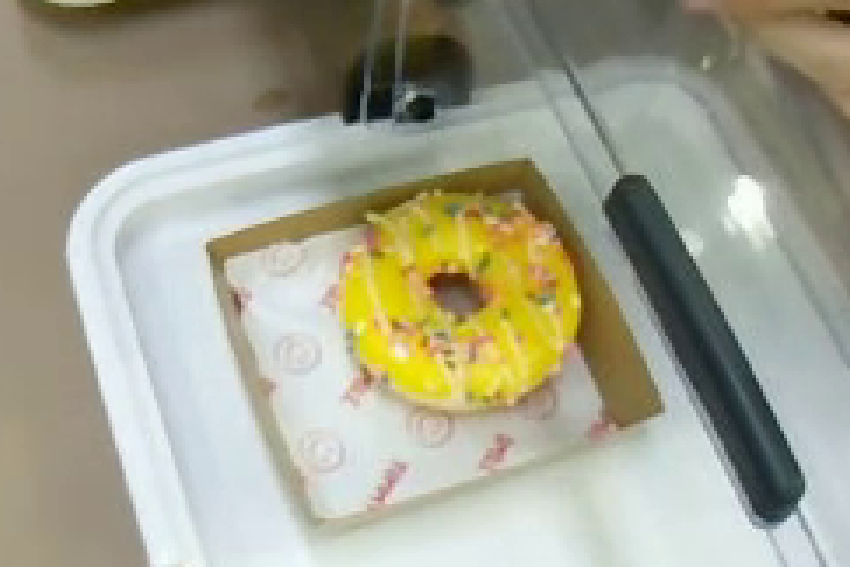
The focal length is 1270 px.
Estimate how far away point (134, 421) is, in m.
0.458
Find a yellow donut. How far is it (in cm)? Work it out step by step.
Pixel: (445, 358)
Edge pixels: (341, 301), (578, 301)
Apparent size = 578 − 341 = 237 px
Actual size ≈ 9.3 cm
Distance from the camera = focal length × actual size / apparent size = 1270 × 9.3 / 237 = 49.8 cm
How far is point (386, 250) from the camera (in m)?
0.494
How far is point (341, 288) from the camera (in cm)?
49.2
